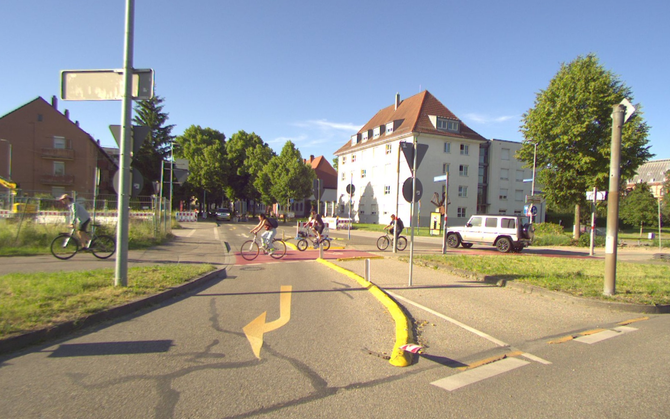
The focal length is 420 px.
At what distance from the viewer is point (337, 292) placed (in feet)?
28.1

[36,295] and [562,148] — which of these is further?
[562,148]

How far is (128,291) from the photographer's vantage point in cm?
738

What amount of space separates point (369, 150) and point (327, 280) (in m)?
55.2

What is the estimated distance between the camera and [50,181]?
4701cm

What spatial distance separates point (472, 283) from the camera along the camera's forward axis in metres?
10.1

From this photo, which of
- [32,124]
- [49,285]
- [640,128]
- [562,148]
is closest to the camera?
[49,285]

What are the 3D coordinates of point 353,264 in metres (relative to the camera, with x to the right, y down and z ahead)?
(0.59, 1.68, 13.48)

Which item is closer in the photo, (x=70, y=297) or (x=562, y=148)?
(x=70, y=297)

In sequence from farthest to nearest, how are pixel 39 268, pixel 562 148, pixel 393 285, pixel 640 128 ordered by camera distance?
1. pixel 562 148
2. pixel 640 128
3. pixel 39 268
4. pixel 393 285

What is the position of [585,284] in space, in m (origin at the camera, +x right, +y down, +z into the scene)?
(5.46, 1.57, 9.27)

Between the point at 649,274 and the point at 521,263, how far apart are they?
10.4 feet

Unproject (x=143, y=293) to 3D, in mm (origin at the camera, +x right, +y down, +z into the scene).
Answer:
(-3418, 1450, 7513)

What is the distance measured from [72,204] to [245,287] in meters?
6.79

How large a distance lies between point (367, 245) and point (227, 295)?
1315 cm

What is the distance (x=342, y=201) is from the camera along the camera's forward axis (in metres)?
72.6

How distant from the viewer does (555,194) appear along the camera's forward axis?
30744mm

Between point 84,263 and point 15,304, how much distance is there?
6477mm

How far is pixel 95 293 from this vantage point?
23.3 feet

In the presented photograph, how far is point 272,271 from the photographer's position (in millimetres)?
11816

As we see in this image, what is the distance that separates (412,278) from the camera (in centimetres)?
1067

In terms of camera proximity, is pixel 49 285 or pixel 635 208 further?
pixel 635 208

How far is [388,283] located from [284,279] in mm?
2531
